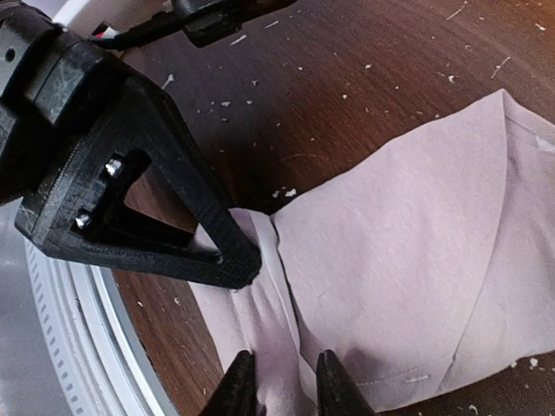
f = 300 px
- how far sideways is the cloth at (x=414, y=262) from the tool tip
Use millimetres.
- right by 46 millimetres
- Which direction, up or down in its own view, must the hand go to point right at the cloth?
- up
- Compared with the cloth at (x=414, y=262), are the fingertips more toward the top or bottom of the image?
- bottom
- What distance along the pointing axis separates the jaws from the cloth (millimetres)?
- 18 millimetres
